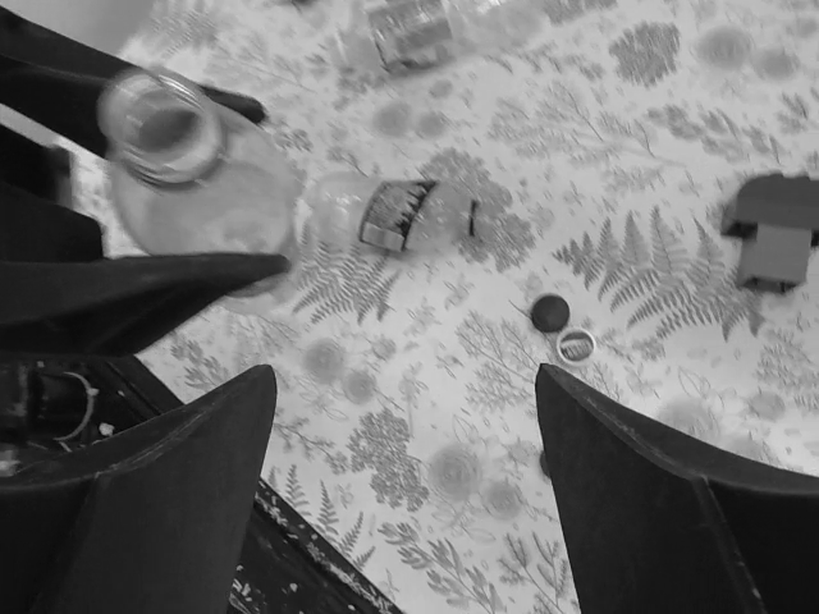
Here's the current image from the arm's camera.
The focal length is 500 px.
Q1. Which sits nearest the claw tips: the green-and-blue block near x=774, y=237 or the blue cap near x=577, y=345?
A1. The blue cap.

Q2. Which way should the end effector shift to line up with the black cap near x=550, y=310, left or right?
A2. Right.

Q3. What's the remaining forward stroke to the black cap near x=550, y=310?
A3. 17.2 cm.

